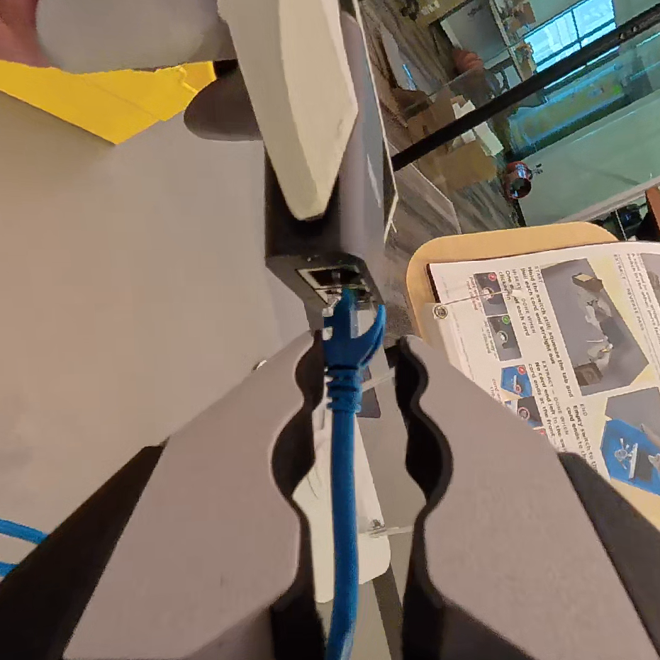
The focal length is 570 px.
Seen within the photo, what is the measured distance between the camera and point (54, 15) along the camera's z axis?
0.123 m

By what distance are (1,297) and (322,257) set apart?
0.306m

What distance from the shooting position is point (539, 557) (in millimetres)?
71

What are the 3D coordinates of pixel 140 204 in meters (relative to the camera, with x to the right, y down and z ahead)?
(-0.152, -0.097, 0.495)

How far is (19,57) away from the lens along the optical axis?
17.7 centimetres

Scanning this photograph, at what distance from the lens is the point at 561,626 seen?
0.204ft

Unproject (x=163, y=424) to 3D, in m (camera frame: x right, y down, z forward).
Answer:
(-0.119, 0.072, 0.416)

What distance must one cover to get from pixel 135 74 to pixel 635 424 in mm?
480

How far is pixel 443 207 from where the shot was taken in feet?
14.542

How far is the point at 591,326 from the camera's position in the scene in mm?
512

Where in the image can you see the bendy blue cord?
(340, 487)

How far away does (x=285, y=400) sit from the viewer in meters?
0.105

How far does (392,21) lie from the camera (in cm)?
504.8
